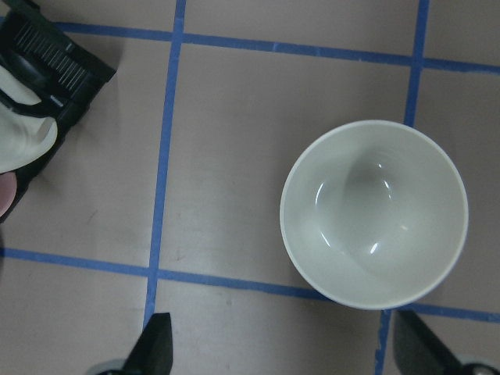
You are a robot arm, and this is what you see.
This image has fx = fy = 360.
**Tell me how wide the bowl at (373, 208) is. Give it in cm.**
14.9 centimeters

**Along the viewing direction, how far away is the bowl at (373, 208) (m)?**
0.361 meters

